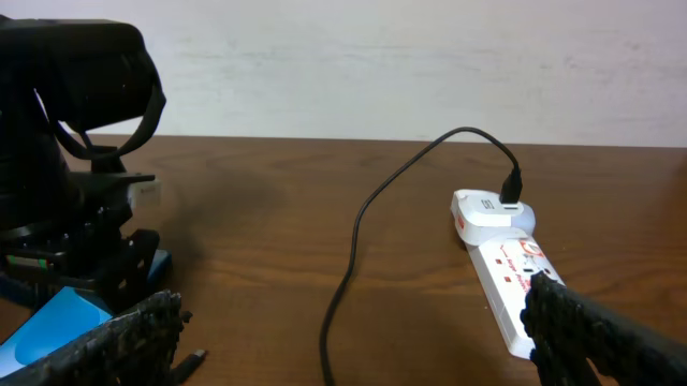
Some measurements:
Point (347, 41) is sixteen centimetres above the tabletop.
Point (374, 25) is nineteen centimetres above the tabletop.
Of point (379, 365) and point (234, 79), point (234, 79) is higher.
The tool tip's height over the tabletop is seventeen centimetres.
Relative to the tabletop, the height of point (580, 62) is fourteen centimetres.
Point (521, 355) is zero centimetres above the tabletop.
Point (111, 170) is ten centimetres above the tabletop.
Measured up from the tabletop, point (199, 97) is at seven centimetres.
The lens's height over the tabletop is twenty-five centimetres.
